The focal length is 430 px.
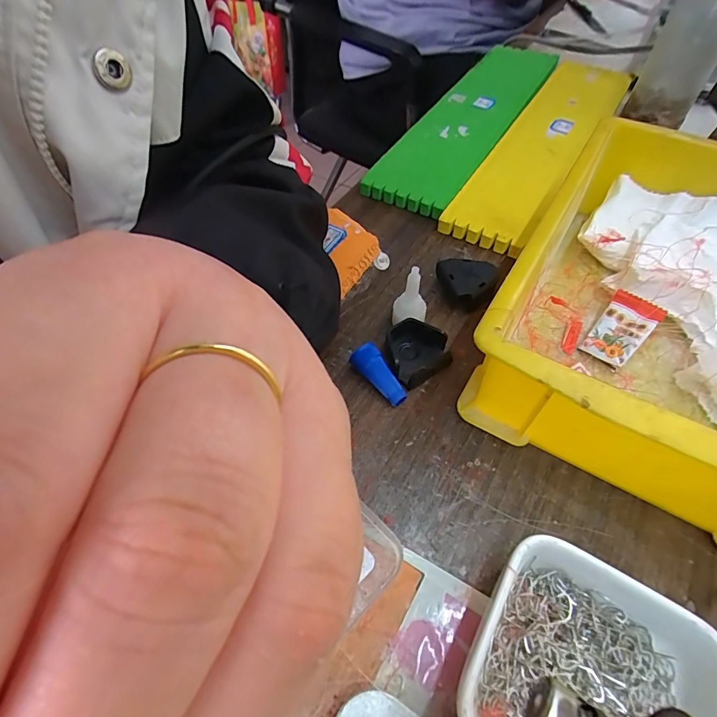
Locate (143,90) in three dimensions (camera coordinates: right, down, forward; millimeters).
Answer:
(-88, -109, 174)

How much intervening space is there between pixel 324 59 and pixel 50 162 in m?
0.98

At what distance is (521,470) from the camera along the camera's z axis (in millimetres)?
227

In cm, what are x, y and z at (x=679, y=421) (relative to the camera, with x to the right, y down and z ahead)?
(12.1, 2.4, 16.1)

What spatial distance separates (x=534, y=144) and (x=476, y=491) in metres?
0.39

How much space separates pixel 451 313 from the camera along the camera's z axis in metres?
0.29

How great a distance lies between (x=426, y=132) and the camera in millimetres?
414

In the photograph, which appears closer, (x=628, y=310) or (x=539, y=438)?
(x=539, y=438)

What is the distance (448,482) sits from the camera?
0.22m

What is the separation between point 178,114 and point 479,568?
0.840 ft

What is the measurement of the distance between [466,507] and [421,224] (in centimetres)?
23.2

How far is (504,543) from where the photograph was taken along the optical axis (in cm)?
20.5

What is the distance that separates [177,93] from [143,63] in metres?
0.03

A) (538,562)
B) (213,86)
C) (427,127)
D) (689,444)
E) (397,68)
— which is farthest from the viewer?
(397,68)

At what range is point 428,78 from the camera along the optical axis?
0.65 meters

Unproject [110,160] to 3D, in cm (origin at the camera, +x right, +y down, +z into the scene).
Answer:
(-9.9, -7.9, 17.0)

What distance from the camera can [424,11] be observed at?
707 mm

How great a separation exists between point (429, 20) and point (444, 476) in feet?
2.61

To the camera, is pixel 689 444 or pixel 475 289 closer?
pixel 689 444

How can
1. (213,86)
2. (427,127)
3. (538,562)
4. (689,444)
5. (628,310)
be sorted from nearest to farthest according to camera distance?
(689,444) → (538,562) → (213,86) → (628,310) → (427,127)

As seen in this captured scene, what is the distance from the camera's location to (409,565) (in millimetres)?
196

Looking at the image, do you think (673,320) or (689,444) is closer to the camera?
(689,444)

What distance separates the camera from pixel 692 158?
29.0 centimetres
